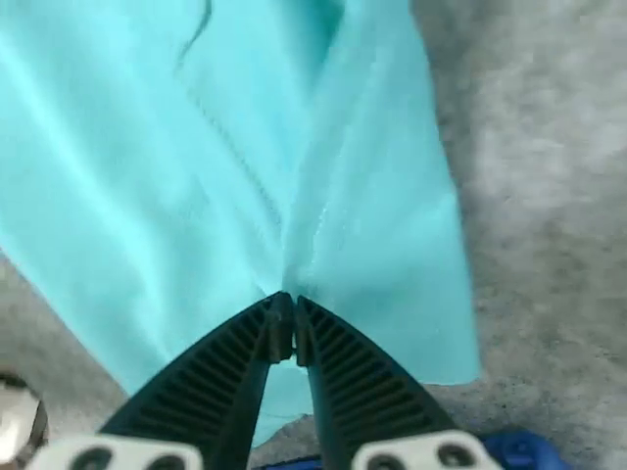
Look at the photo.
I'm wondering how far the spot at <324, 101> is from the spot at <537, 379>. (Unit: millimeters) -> 124
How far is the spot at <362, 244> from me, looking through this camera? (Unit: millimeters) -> 135
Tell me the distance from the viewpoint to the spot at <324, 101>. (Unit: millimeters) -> 114
